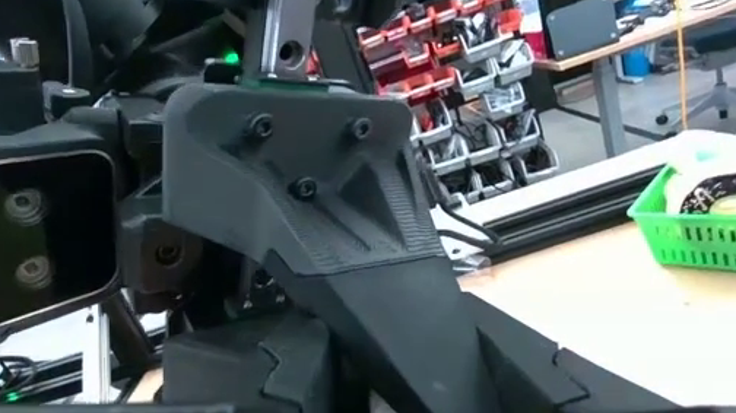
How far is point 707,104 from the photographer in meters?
2.740

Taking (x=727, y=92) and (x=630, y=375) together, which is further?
(x=727, y=92)

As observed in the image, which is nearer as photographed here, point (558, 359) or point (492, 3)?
point (558, 359)

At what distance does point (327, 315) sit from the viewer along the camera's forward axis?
79 mm

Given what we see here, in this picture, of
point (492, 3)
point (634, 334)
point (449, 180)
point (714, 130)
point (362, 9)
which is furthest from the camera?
point (714, 130)

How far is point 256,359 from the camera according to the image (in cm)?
6.9

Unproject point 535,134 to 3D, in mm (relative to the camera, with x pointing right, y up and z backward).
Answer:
(697, 298, -2021)

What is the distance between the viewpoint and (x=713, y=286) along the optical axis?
1.224 feet

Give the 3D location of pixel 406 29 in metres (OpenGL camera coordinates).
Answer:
(0.154, 0.714, -1.947)

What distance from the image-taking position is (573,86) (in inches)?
145.67

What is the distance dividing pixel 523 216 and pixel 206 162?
0.510 m

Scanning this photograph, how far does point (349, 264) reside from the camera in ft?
0.269

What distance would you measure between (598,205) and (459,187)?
1614 mm

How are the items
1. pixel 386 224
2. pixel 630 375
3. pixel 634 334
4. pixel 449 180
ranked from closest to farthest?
pixel 386 224 → pixel 630 375 → pixel 634 334 → pixel 449 180

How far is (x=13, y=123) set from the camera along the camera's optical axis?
10.2cm

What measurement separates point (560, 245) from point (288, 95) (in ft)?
1.524

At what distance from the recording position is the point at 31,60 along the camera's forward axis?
11.0 centimetres

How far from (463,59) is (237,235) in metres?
2.007

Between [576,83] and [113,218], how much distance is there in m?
4.044

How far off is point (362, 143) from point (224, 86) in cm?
3.4

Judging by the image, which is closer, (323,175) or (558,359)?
(558,359)

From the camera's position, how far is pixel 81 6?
0.145 meters

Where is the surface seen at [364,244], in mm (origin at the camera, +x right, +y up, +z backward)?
(-1, -7, -90)
